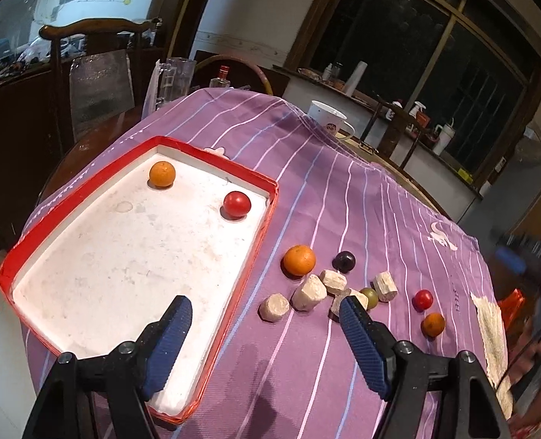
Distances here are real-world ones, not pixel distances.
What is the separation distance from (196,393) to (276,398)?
0.071 metres

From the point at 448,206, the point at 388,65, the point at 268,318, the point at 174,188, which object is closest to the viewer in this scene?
the point at 268,318

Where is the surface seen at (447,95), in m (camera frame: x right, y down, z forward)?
(1.325, -0.962, 1.219)

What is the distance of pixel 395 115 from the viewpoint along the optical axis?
1.345 metres

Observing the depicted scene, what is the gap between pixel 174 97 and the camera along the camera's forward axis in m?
0.523

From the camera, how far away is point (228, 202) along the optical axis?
0.272 m

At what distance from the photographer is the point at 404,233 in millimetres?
429

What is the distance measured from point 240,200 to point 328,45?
5.674 feet

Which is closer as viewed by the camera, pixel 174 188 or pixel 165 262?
pixel 165 262

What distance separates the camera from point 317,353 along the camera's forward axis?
19.5 cm

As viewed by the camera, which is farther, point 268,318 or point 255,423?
point 268,318

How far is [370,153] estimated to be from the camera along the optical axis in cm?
87.2

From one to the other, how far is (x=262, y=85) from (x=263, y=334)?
1734 millimetres

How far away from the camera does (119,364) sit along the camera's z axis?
0.183ft

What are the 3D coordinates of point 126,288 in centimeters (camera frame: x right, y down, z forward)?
(-12.6, 5.9, 17.3)

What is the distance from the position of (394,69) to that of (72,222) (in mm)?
1909

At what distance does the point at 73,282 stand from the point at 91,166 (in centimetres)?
20.5

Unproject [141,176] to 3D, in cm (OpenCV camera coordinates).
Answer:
(-17.4, -6.1, 28.3)

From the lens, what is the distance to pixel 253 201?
1.062ft

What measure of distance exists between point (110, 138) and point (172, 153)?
7.70 inches

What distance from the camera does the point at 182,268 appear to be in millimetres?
211

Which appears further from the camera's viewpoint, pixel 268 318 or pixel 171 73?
pixel 171 73

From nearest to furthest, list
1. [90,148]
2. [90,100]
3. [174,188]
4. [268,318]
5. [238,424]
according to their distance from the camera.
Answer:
[238,424], [268,318], [174,188], [90,148], [90,100]
